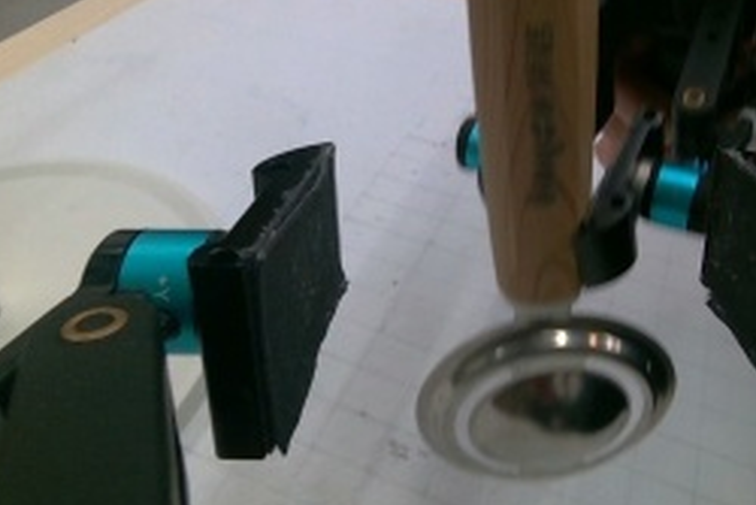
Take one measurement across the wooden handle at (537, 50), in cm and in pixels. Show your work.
Real size ≈ 2.3 cm
Opposite edges: (474, 52), (595, 49)
Size in the image = √((595 − 474)² + (52 − 49)²) = 121 px
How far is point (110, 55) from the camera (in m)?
0.458
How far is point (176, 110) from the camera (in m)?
0.414
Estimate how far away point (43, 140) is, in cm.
38.3
